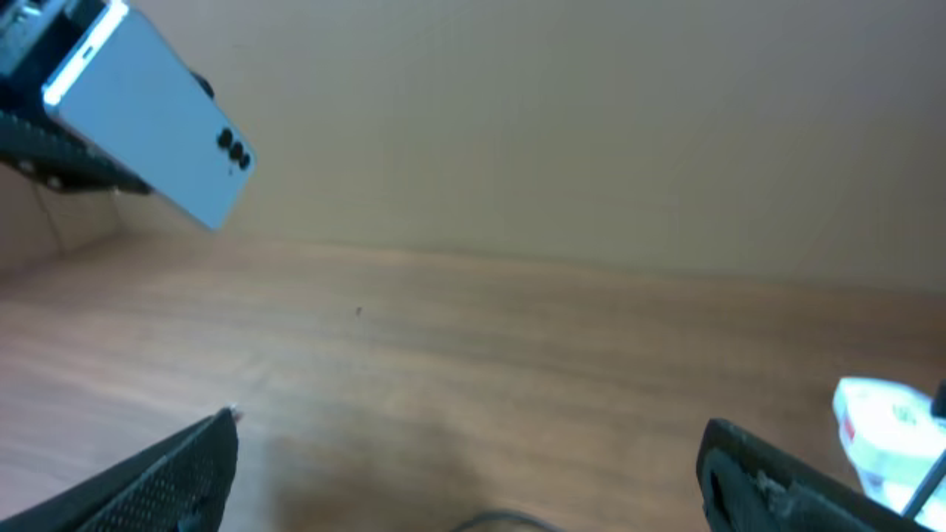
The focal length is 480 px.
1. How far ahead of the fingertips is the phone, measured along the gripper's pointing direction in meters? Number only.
0.193
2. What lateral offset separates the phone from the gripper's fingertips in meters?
left by 0.183
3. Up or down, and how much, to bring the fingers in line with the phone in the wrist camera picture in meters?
up by 0.048
